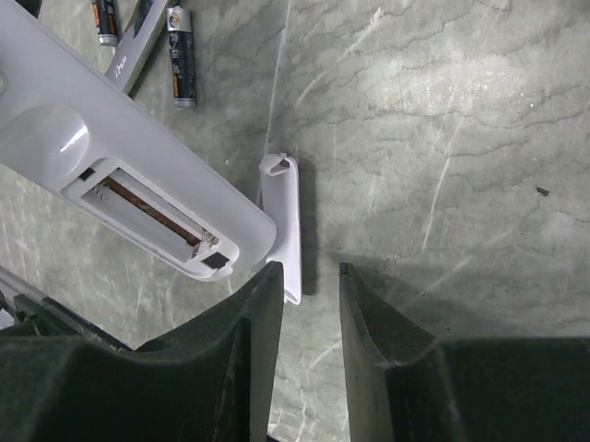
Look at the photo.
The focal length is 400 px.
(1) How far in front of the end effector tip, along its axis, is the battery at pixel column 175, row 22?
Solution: about 10 centimeters
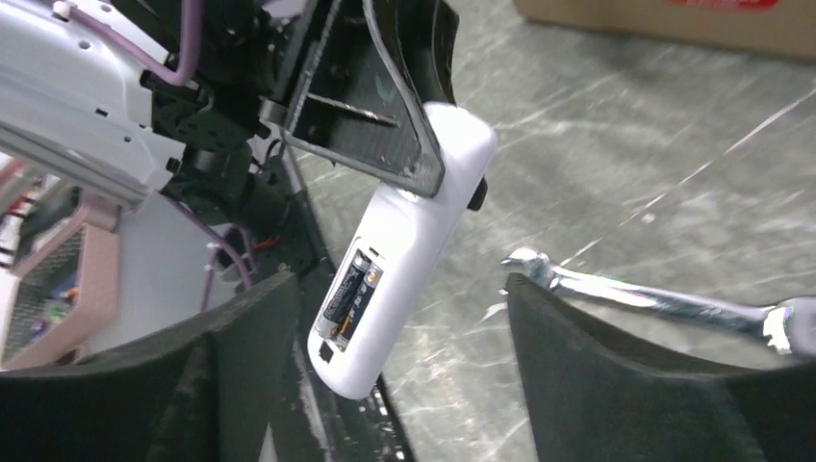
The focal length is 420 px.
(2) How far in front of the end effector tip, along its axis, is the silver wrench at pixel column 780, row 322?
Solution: about 4 centimeters
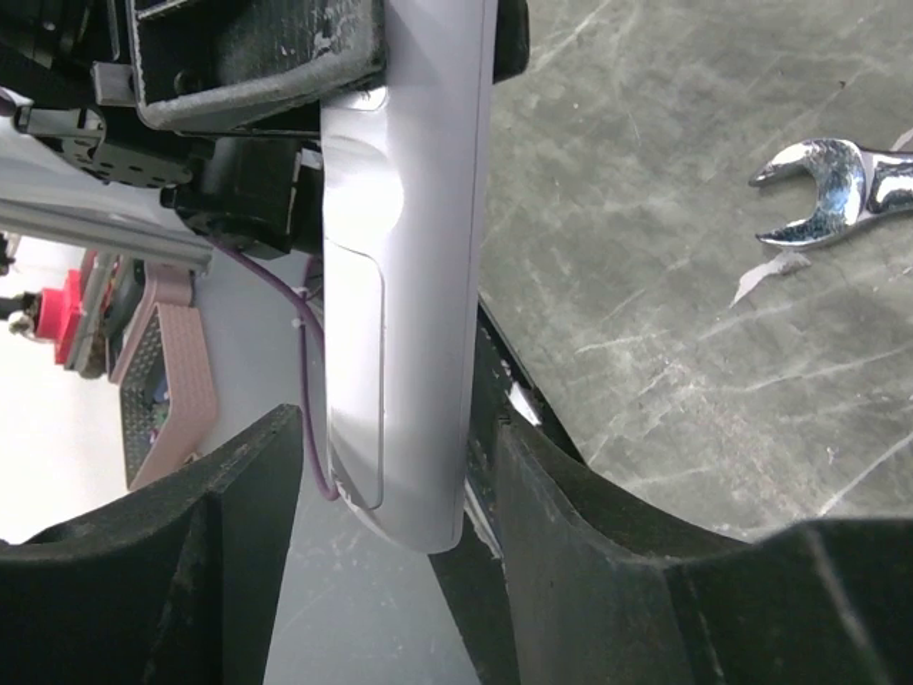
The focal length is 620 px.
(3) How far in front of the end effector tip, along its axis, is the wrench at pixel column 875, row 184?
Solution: about 10 centimeters
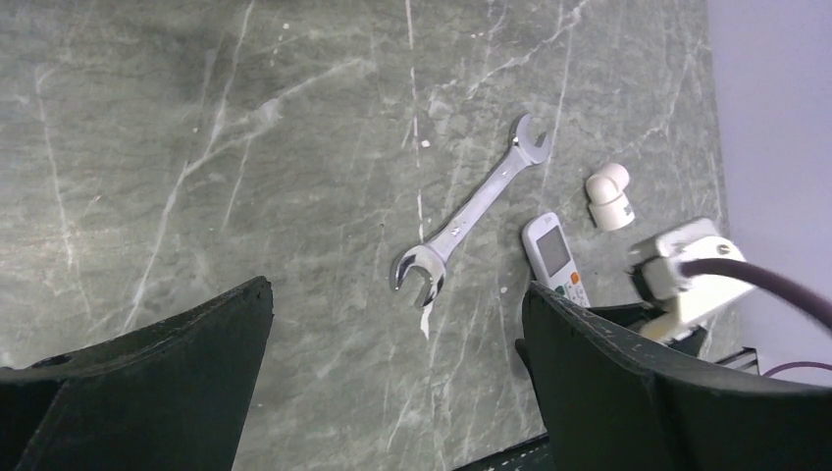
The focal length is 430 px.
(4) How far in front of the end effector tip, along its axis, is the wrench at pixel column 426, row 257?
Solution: about 11 centimeters
